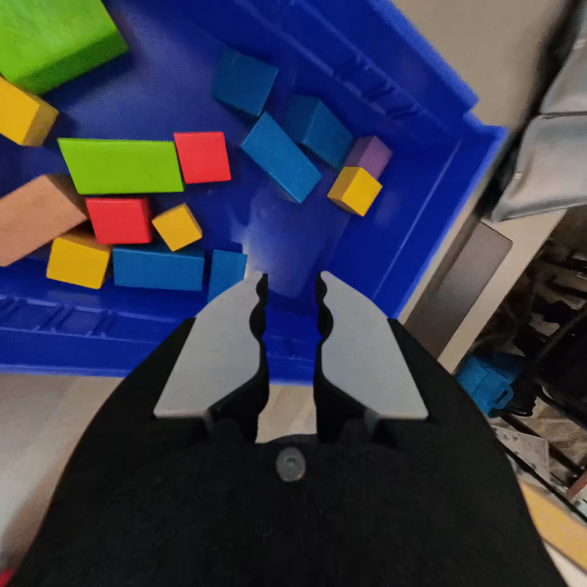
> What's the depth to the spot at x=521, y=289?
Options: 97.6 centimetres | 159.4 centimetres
159.4 centimetres
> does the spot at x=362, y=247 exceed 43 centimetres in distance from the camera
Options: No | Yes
No
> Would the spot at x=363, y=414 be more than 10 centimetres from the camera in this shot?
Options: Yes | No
No
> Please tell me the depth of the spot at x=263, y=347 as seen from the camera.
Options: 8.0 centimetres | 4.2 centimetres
8.0 centimetres
